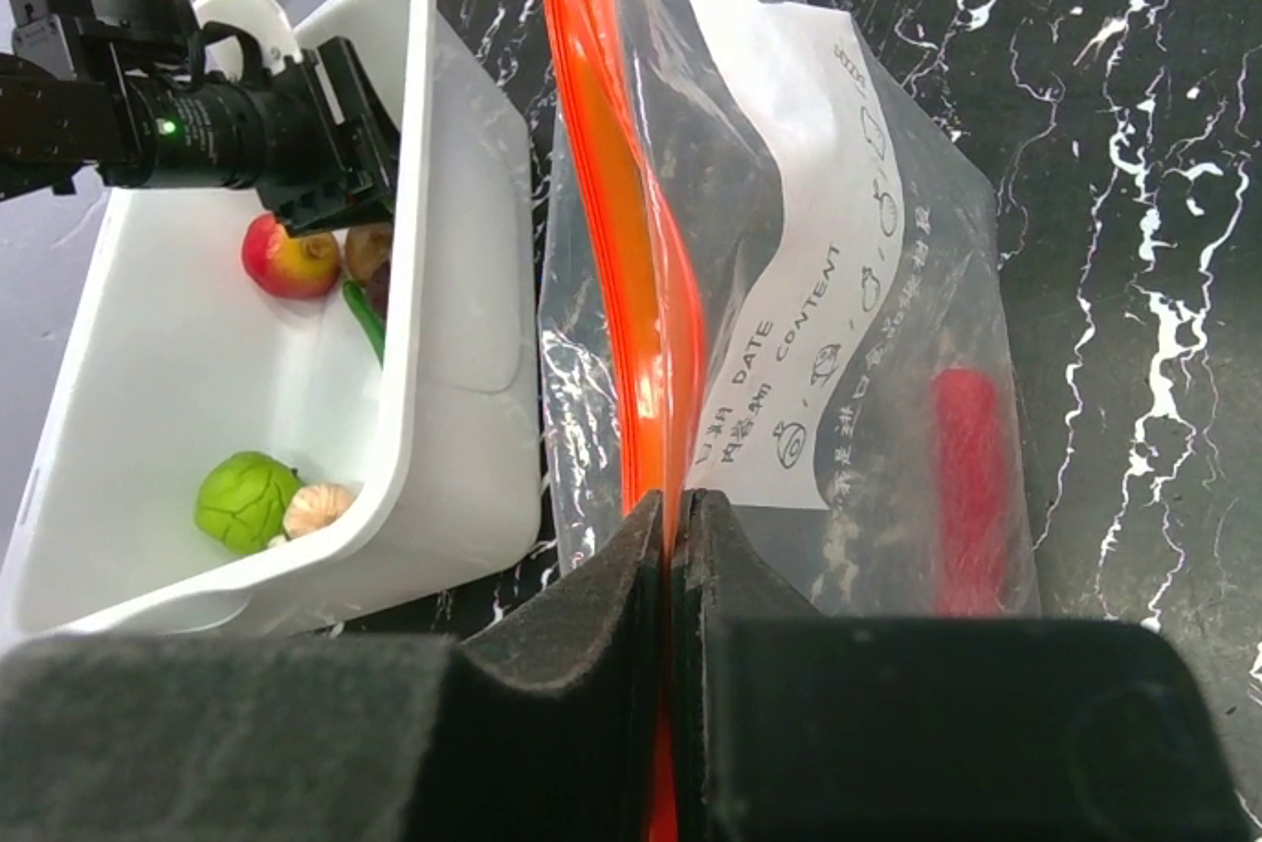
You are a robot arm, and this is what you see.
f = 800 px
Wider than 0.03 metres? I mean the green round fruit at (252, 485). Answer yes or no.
yes
